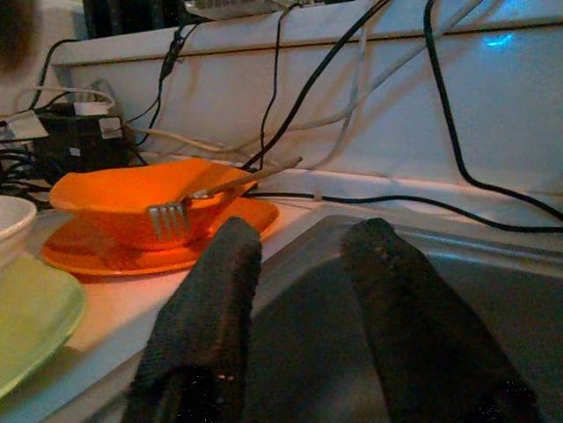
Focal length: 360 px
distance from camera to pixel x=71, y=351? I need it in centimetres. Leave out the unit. 20.7
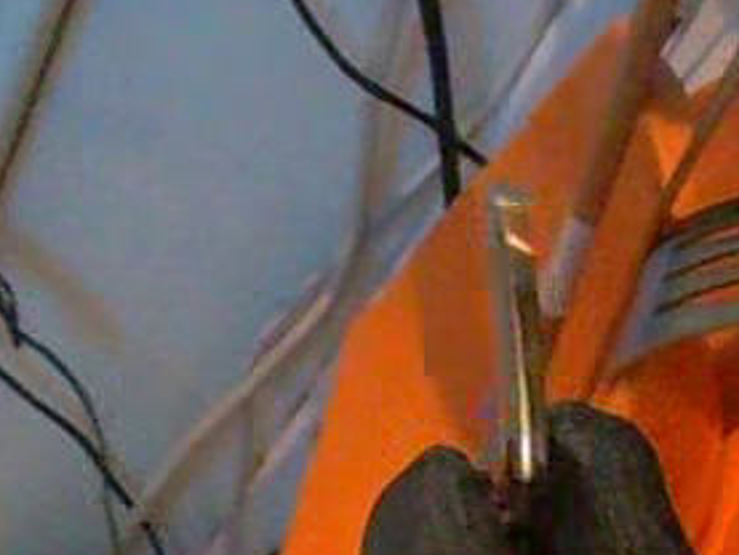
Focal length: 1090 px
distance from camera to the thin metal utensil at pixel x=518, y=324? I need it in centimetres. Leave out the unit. 10.0
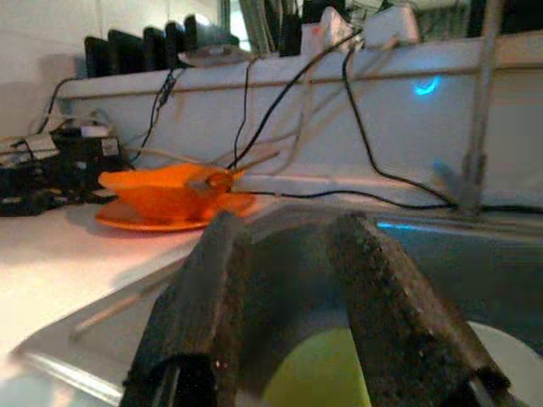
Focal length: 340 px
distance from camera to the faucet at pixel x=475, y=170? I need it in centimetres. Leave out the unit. 43.2
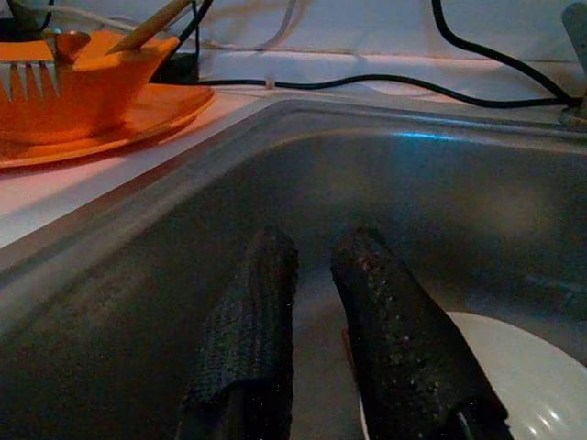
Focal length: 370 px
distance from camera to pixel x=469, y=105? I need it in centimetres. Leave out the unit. 32.8
